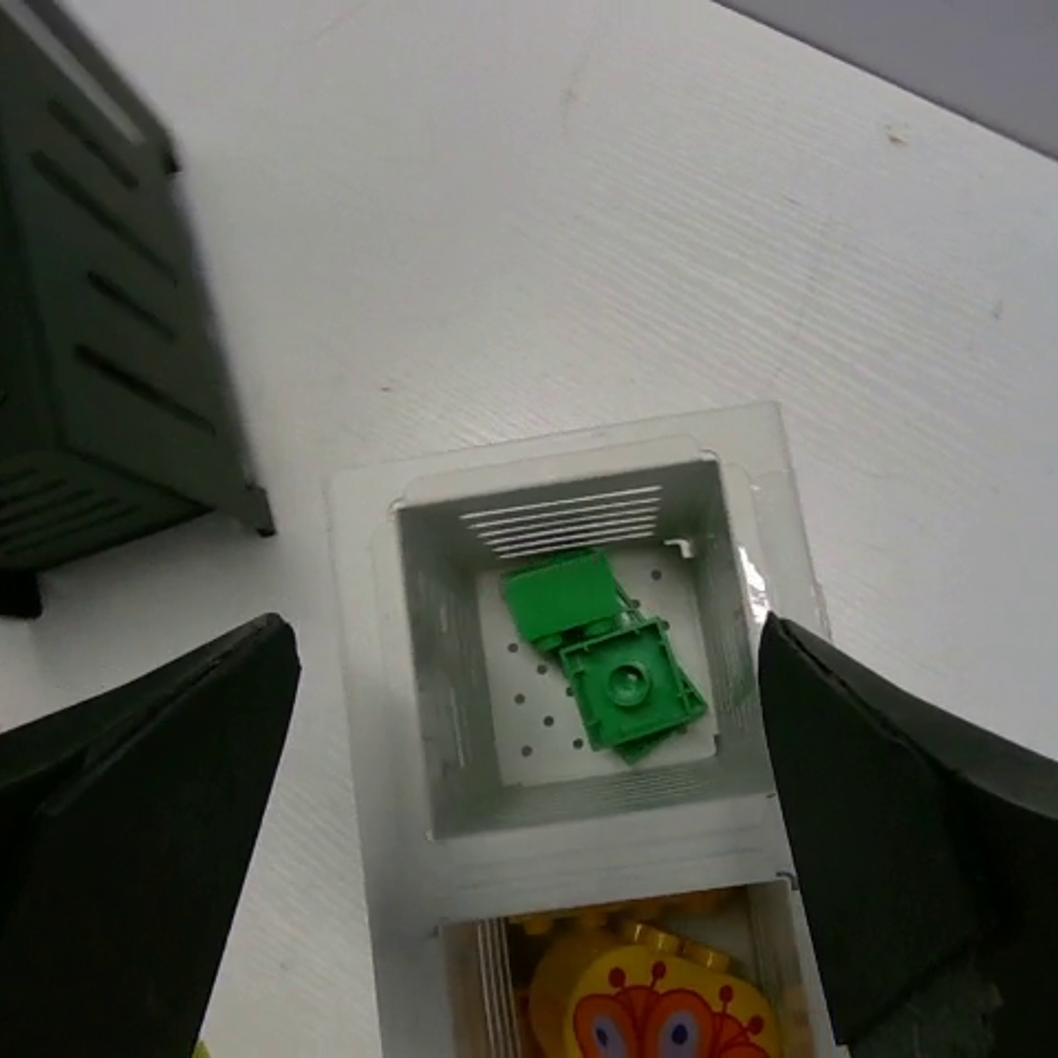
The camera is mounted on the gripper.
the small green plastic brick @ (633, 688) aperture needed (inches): 1.3
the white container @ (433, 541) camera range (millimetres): 228
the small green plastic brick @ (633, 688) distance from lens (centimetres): 26.2
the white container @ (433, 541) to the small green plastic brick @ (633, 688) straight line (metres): 0.079
